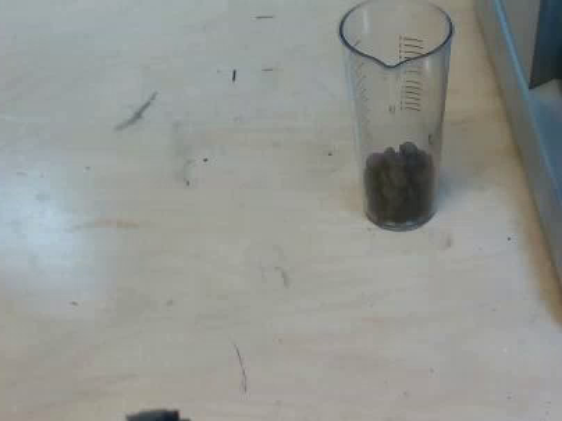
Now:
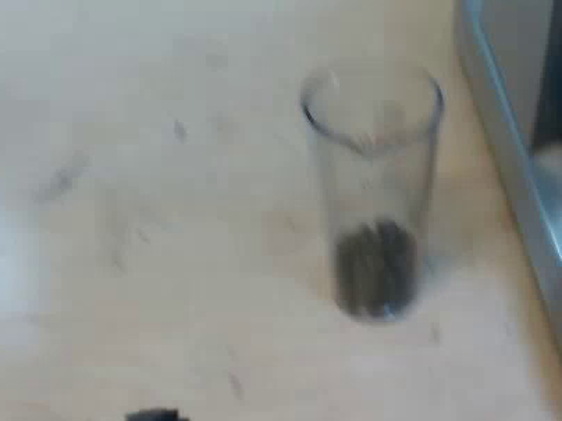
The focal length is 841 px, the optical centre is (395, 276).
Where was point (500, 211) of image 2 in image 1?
[507, 143]
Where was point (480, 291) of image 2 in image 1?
[487, 207]
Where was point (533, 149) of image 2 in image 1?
[532, 83]
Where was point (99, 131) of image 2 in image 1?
[164, 76]
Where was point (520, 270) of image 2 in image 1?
[522, 190]
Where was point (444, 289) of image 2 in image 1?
[456, 205]
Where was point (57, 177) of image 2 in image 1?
[131, 113]
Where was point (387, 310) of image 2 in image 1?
[408, 219]
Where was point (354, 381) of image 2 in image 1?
[379, 275]
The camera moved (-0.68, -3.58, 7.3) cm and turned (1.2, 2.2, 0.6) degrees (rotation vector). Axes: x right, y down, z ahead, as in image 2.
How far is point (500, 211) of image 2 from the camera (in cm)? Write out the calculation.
Match in image 1: (507, 143)
Lens distortion: small
Without the rotation = (507, 143) rotated by (-1.2, -2.2, -0.6) degrees = (473, 161)
Shift in y = 161 - 211 = -50 px
Pixels from centre = 161 - 276 = -115 px
Depth = (focal length · move down - pixels from centre · move ahead) / shift = (841 · (-3.58) - (-115) · 7.3) / (-50) = (-3010.78 - (-839.5)) / (-50) = -2171.28 / (-50) = 43.4 cm
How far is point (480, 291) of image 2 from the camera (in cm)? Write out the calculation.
Match in image 1: (487, 207)
Lens distortion: small
Without the rotation = (487, 207) rotated by (-1.2, -2.2, -0.6) degrees = (454, 224)
Shift in y = 224 - 291 = -67 px
Pixels from centre = 224 - 276 = -52 px
Depth = (focal length · move down - pixels from centre · move ahead) / shift = (841 · (-3.58) - (-52) · 7.3) / (-67) = (-3010.78 - (-379.6)) / (-67) = -2631.18 / (-67) = 39.3 cm
